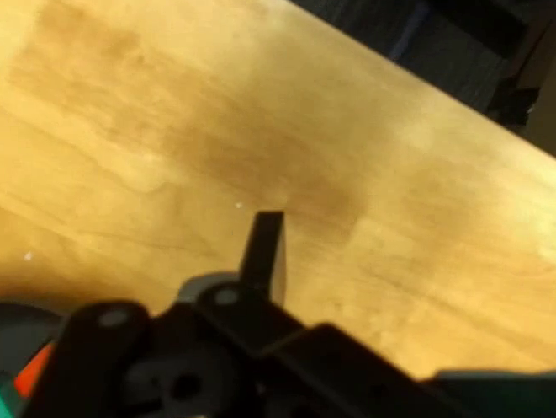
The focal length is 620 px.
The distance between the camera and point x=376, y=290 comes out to 48.4 cm.
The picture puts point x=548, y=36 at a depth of 101.4 cm.
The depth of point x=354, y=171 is 46.5 cm.
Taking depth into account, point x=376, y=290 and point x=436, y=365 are 8.3 cm apart.
